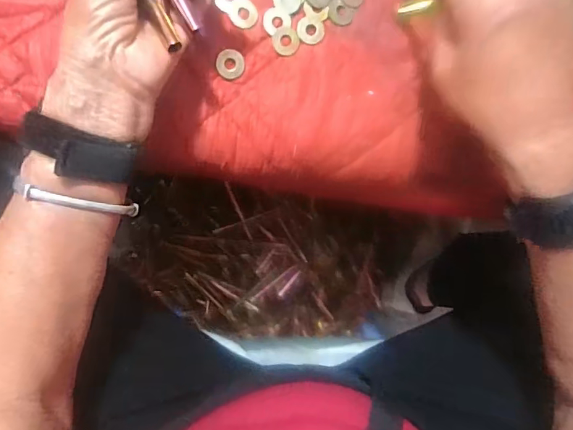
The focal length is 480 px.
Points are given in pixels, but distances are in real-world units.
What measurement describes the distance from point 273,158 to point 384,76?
112mm

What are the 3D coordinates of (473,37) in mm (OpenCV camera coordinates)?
(103, -97, 261)

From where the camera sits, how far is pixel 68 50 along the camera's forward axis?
0.880 ft

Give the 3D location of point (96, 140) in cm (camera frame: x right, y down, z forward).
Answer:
(-11.0, -4.3, 27.5)

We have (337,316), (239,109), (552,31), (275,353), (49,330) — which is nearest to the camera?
(552,31)

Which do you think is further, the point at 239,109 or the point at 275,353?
the point at 275,353

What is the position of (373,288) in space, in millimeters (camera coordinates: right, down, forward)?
(147, 124, 807)

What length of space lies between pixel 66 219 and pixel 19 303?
54 mm

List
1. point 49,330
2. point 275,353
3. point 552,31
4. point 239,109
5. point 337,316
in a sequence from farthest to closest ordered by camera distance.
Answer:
point 337,316 → point 275,353 → point 239,109 → point 49,330 → point 552,31

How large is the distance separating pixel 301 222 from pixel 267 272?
90mm

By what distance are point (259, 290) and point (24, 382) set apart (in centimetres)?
45.0

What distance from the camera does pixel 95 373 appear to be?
37.8cm

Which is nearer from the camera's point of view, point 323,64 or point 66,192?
point 66,192

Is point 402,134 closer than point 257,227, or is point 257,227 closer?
point 402,134

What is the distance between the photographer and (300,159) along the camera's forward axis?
0.383 meters

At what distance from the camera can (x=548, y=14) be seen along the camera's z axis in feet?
0.838

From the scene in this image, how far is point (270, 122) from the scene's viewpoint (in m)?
0.373

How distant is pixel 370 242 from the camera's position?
2.552 ft

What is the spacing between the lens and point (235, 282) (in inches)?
27.48

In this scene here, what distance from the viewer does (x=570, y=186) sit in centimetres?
26.2

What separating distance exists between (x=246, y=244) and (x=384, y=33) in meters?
0.385

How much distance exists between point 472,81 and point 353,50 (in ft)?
0.464

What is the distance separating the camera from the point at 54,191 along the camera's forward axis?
0.274m
